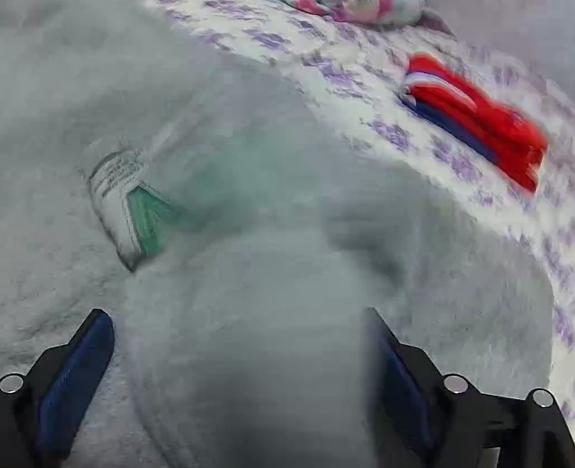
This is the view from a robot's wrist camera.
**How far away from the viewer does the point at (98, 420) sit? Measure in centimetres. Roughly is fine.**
7 centimetres

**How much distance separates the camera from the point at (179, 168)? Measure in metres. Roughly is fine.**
0.13 metres

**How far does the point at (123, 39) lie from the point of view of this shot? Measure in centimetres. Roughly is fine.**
16 centimetres

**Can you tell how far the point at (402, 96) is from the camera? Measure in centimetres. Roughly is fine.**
36 centimetres

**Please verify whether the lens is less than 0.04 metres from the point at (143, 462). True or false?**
False

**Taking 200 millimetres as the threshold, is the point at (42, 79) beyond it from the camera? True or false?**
False

